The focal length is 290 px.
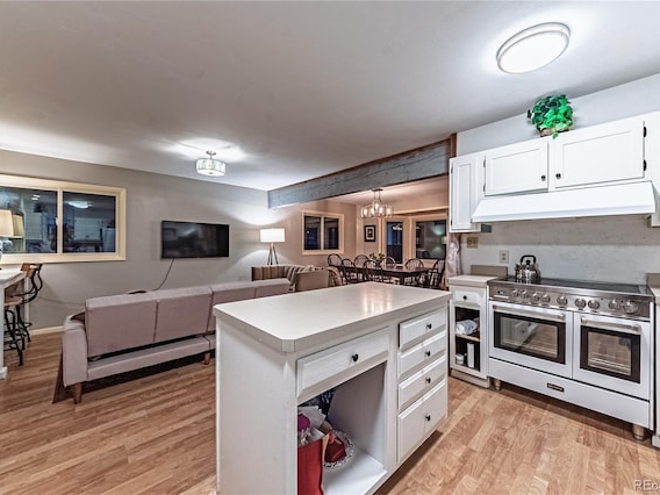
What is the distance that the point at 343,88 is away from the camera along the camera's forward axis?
2175 millimetres

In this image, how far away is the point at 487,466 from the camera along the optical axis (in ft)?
5.18

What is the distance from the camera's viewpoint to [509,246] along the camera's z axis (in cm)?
267

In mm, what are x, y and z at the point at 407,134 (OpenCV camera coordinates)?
(826, -1203, 3028)

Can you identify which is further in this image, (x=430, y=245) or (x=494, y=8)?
(x=430, y=245)

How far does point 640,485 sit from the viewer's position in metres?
1.43

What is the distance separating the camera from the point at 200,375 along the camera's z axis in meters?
2.71

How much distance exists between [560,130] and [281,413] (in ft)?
8.79

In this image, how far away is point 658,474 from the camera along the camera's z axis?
1.50 metres

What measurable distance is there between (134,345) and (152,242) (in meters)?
2.92

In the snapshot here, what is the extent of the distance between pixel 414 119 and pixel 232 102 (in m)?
1.62

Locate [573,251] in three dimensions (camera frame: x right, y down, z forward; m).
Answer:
(2.02, 0.03, 2.33)

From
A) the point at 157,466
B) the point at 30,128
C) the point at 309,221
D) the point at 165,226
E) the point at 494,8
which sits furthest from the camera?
the point at 309,221

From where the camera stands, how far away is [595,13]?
1.41 m

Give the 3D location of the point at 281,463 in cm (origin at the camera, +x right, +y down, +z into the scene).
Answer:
(-17, 75, 101)

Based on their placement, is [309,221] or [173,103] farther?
[309,221]

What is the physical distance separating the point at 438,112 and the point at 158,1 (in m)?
2.11

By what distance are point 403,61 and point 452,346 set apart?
2.39 m

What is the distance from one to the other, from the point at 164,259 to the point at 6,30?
3.82m

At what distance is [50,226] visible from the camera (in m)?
4.05

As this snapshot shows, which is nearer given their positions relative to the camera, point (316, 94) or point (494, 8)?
point (494, 8)

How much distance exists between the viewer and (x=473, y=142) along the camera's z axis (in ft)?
9.32

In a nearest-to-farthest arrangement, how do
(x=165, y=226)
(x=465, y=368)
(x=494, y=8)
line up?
(x=494, y=8) → (x=465, y=368) → (x=165, y=226)
